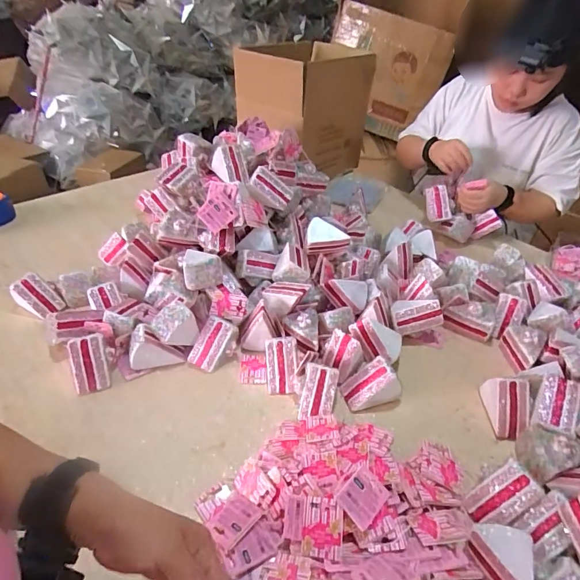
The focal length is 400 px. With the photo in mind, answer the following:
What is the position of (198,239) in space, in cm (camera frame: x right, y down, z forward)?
(-18.7, -10.2, 80.4)

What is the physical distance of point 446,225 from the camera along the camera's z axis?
3.529 ft

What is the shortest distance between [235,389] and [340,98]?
0.940 meters

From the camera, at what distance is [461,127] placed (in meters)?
1.240

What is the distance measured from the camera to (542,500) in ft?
1.639

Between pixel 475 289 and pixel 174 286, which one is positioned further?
pixel 475 289

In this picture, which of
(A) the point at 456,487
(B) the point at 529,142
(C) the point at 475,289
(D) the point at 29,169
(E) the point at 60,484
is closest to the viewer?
(E) the point at 60,484

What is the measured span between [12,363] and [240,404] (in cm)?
43.5

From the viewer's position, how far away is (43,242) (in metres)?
1.042

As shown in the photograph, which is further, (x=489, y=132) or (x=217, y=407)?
(x=489, y=132)

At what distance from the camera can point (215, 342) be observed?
2.320ft

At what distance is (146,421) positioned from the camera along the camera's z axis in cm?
63.4

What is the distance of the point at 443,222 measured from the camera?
1078 mm

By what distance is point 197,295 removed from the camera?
0.763 m

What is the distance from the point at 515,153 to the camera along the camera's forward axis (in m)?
1.159

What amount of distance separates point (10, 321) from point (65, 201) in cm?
54.1

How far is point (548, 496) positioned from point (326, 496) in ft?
0.929

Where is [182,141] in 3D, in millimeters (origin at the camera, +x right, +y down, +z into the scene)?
(-258, -356, 946)

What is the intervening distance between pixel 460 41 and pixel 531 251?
1.603 m

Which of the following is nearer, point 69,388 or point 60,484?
point 60,484

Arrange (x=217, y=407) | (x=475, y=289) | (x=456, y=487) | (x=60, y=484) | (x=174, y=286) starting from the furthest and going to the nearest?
(x=475, y=289)
(x=174, y=286)
(x=217, y=407)
(x=456, y=487)
(x=60, y=484)

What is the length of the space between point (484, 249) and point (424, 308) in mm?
471

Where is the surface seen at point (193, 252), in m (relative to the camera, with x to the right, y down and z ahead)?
(-0.189, -0.072, 0.771)
